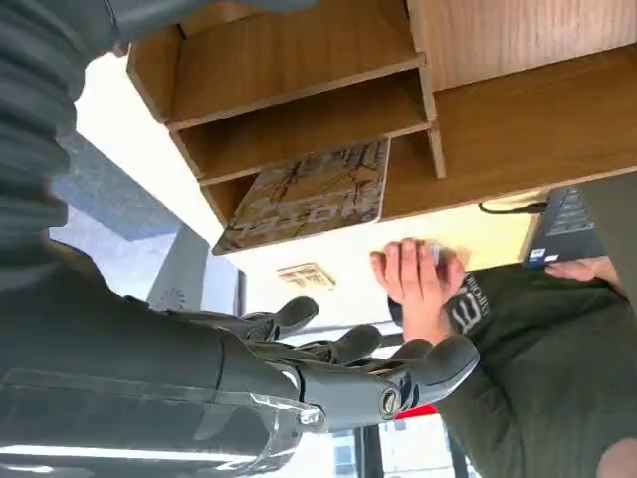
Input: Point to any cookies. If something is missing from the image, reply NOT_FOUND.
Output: NOT_FOUND
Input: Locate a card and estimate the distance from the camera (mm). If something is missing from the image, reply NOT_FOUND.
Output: x=309, y=193, 148mm
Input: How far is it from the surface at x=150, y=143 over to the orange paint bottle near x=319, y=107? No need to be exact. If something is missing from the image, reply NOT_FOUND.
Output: NOT_FOUND
